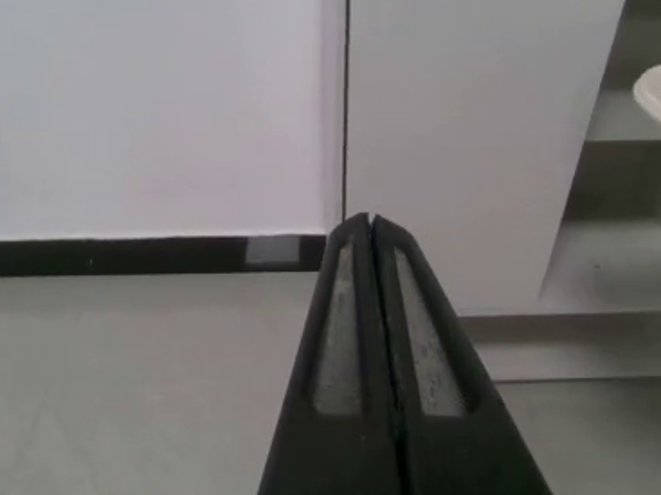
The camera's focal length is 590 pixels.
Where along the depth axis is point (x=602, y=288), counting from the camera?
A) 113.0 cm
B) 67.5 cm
B) 67.5 cm
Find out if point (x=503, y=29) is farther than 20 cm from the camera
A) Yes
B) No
A) Yes
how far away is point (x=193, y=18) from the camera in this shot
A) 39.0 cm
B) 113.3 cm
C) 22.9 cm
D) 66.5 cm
D) 66.5 cm
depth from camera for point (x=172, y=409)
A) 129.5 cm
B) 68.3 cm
B) 68.3 cm
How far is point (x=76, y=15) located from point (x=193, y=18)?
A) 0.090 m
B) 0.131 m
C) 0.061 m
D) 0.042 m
B) 0.131 m
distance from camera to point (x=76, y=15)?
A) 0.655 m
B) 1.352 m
A) 0.655 m
